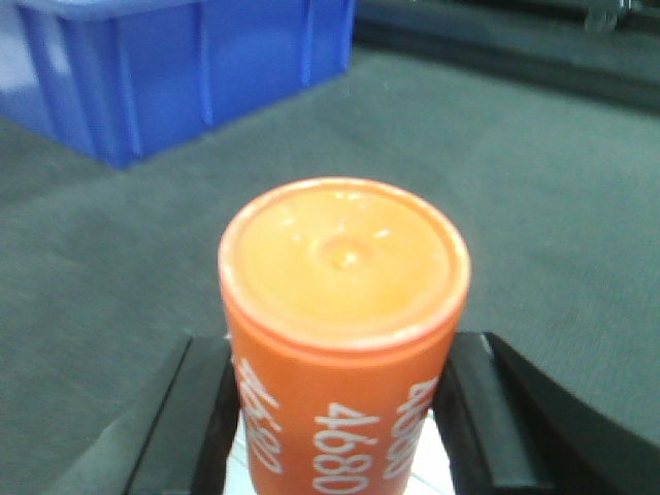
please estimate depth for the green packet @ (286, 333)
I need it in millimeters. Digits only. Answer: No green packet visible
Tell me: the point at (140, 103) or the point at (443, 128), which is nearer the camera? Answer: point at (140, 103)
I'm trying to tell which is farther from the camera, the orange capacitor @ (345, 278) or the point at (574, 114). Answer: point at (574, 114)
